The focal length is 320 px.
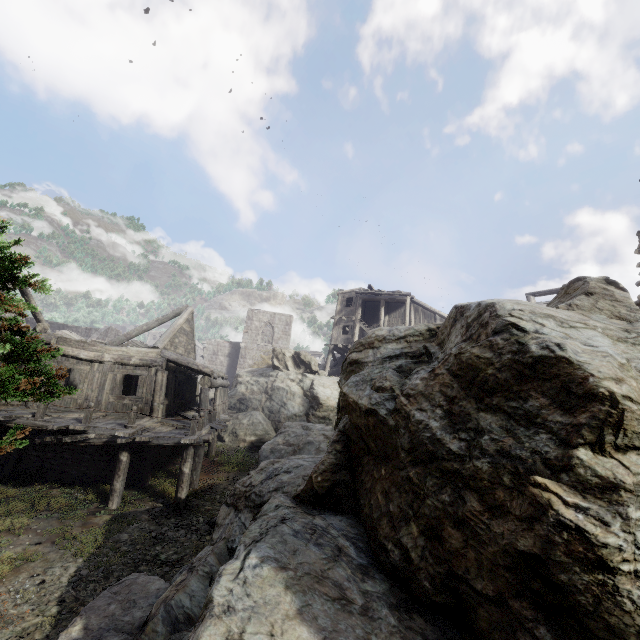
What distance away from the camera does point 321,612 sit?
3.17 m

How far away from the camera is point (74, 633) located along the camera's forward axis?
17.2 feet

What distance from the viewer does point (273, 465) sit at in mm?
8297

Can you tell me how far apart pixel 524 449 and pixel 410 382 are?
1682 millimetres

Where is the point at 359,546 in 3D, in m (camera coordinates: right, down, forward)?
(0.50, 2.87, 4.05)

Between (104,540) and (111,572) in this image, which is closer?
(111,572)

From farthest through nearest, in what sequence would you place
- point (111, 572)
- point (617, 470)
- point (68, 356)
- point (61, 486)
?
point (68, 356), point (61, 486), point (111, 572), point (617, 470)

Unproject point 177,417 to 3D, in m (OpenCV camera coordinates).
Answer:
(-7.32, 5.01, 16.44)

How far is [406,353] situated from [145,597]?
6819 millimetres

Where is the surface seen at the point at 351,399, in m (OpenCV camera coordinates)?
(0.49, 1.25, 5.02)

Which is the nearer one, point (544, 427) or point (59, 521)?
point (544, 427)

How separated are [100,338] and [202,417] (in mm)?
27489

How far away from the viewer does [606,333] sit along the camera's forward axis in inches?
135

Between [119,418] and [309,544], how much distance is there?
12.8 m

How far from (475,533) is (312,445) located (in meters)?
12.2

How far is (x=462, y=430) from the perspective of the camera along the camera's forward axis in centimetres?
328

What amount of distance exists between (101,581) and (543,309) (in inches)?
415

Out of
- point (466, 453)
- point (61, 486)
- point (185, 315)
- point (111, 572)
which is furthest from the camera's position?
point (185, 315)

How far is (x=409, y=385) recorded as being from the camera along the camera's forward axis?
4.20 meters

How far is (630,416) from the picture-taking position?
2406 mm

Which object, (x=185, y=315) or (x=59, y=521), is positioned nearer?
(x=59, y=521)

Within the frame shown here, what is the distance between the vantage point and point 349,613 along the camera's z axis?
3203mm

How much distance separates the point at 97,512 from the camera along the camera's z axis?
10.7 m
